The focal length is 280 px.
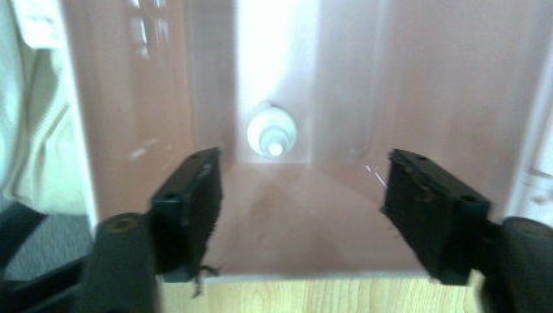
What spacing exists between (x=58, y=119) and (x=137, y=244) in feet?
0.814

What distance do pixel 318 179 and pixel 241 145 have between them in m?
0.065

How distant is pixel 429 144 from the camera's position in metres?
0.224

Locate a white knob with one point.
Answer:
(271, 132)

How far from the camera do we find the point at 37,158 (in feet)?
0.838

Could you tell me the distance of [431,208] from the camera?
78 mm

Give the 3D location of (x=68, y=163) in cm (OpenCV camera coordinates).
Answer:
(-18.8, 0.6, 25.5)

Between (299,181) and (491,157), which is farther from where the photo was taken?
(491,157)

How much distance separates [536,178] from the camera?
101mm

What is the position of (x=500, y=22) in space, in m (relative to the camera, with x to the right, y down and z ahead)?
(0.155, -0.093, 0.194)

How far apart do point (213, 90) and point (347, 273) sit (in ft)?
0.501

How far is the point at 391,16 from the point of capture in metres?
0.196

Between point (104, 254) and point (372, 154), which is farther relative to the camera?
point (372, 154)

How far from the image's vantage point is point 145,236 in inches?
2.49

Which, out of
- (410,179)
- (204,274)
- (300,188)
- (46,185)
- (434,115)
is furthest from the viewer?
(46,185)

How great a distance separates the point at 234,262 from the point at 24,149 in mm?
251

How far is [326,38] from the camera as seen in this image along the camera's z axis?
0.656 feet

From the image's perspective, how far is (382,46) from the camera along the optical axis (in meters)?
0.203
